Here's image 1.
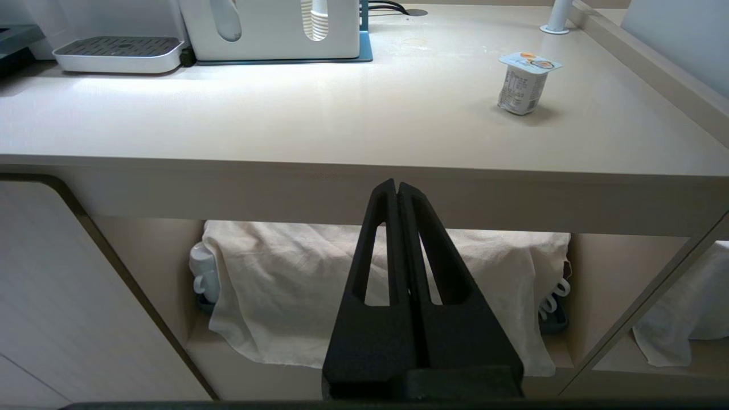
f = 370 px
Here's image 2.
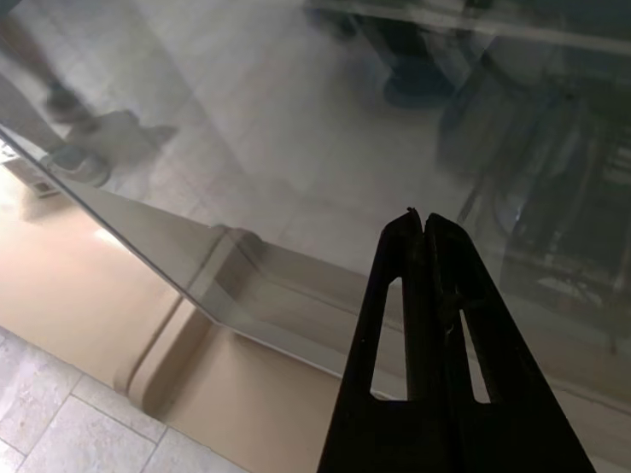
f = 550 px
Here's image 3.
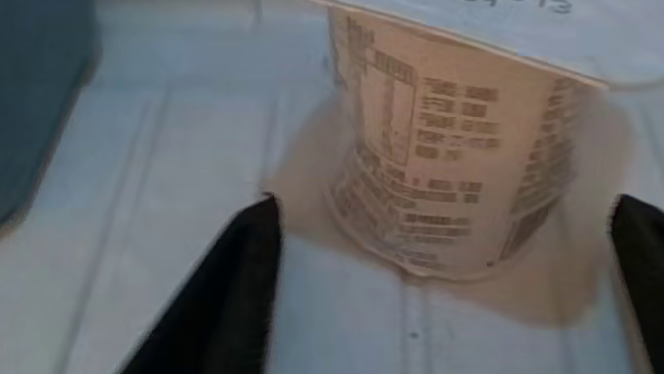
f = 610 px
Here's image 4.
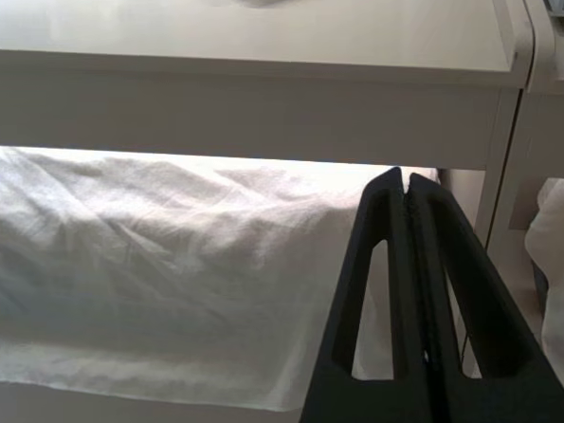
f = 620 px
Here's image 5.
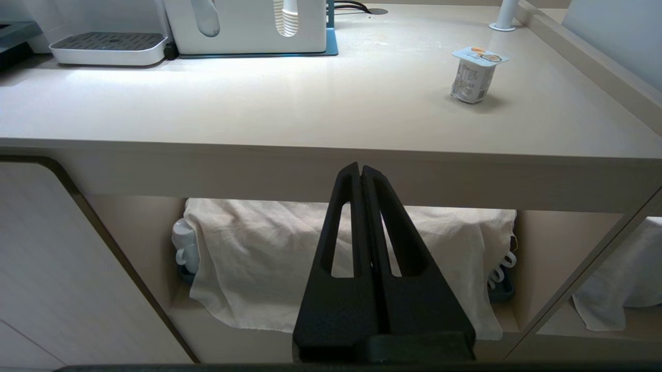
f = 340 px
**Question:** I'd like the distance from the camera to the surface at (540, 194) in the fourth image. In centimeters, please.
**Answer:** 81.8 centimetres.

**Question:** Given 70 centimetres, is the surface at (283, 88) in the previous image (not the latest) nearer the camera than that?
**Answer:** Yes.

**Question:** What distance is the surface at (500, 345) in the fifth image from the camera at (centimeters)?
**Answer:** 79.7 centimetres.

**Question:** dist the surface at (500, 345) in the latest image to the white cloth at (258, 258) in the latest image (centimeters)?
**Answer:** 61.1 centimetres.

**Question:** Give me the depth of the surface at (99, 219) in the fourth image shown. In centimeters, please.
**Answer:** 85.6 centimetres.

